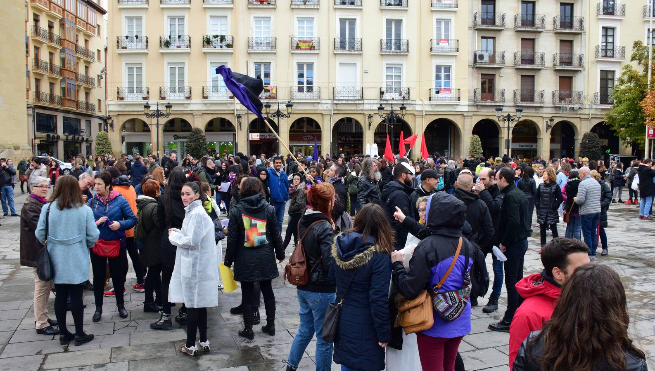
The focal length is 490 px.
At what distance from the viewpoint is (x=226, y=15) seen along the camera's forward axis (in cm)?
3125

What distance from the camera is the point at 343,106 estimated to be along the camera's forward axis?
105ft

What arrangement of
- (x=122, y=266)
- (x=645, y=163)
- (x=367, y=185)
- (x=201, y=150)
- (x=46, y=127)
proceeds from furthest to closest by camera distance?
(x=46, y=127) → (x=201, y=150) → (x=645, y=163) → (x=367, y=185) → (x=122, y=266)

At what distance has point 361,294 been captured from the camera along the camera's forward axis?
3.40m

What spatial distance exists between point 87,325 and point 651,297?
7.43 m

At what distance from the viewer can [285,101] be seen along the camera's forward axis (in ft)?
104

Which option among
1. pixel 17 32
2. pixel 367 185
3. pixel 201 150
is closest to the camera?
pixel 367 185

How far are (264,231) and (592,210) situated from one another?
657 centimetres

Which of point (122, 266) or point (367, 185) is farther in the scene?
point (367, 185)

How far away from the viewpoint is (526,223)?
584 cm

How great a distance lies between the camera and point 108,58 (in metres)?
31.1

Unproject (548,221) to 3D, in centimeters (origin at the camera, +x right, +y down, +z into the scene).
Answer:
(455, 75, 1003)

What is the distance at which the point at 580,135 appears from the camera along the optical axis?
34062 mm

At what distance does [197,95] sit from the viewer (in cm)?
3164

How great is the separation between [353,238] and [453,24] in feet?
106

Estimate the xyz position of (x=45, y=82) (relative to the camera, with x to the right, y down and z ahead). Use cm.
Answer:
(-2284, -837, 3934)

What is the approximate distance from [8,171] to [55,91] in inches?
1194

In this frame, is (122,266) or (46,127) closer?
(122,266)

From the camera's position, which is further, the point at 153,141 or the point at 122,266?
the point at 153,141

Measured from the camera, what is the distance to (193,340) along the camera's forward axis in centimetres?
482

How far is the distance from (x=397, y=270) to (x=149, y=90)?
31095mm

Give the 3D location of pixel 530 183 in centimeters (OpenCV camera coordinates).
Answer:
(421, -5, 1010)

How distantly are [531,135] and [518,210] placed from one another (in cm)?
3346
